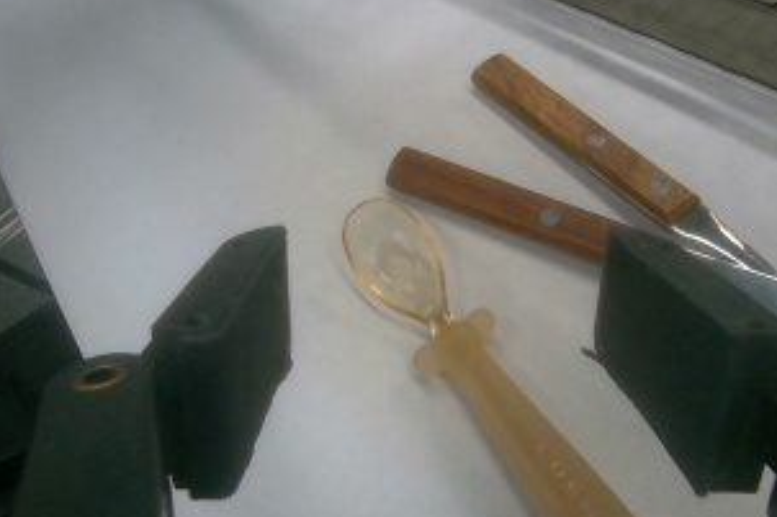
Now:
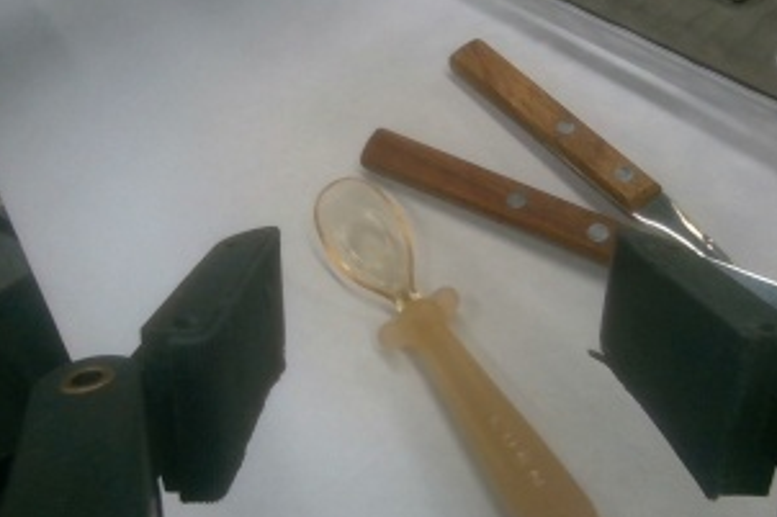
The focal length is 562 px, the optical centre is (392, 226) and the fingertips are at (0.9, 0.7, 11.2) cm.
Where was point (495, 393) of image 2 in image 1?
[538, 419]
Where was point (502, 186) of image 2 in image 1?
[534, 202]
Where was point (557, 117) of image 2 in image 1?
[586, 129]
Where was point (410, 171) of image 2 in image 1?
[437, 189]
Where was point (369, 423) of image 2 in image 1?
[406, 451]
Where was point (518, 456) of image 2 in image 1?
[568, 486]
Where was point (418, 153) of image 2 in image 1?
[445, 171]
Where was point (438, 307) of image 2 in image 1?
[474, 329]
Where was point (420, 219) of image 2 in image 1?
[450, 240]
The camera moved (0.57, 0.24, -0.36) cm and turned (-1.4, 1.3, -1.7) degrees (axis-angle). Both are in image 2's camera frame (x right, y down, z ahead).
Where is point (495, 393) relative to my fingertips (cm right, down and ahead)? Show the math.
Match in image 1: (538, 419)
Lens distortion: small
Corrected for the turn = (538, 419) rotated by (1.4, -1.3, 1.7) degrees = (518, 407)
Parallax in x = 518 - 495 = 23 px
Pixels from centre = 518 - 392 = 126 px
Depth = (focal length · move right - pixels from centre · move ahead) / parallax = (562 · 0.57 - 126 · (-0.36)) / 23 = (320.34 - (-45.36)) / 23 = 365.7 / 23 = 15.9 cm
Right of the camera = (x - centre x) · depth / focal length = (495 - 392) · 15.9 / 562 = 2.9 cm
Down from the camera = (y - centre y) · depth / focal length = (393 - 226) · 15.9 / 562 = 4.7 cm
From the fingertips = (right, down, depth) - fingertips = (2.9, 4.7, 15.9) - (0.9, 0.7, 11.2) = (2.0, 4.0, 4.7) cm
If I closed now, would that point be between the fingertips? no
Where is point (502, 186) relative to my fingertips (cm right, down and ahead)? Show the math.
Match in image 1: (534, 202)
Lens distortion: small
Corrected for the turn = (534, 202) rotated by (1.4, -1.3, 1.7) degrees = (522, 192)
Parallax in x = 522 - 502 = 20 px
Pixels from centre = 522 - 392 = 130 px
Depth = (focal length · move right - pixels from centre · move ahead) / parallax = (562 · 0.57 - 130 · (-0.36)) / 20 = (320.34 - (-46.8)) / 20 = 367.14 / 20 = 18.4 cm
Right of the camera = (x - centre x) · depth / focal length = (502 - 392) · 18.4 / 562 = 3.6 cm
Down from the camera = (y - centre y) · depth / focal length = (186 - 226) · 18.4 / 562 = -1.3 cm
From the fingertips = (right, down, depth) - fingertips = (3.6, -1.3, 18.4) - (0.9, 0.7, 11.2) = (2.7, -2.0, 7.2) cm
If I closed now, would that point be between the fingertips? no
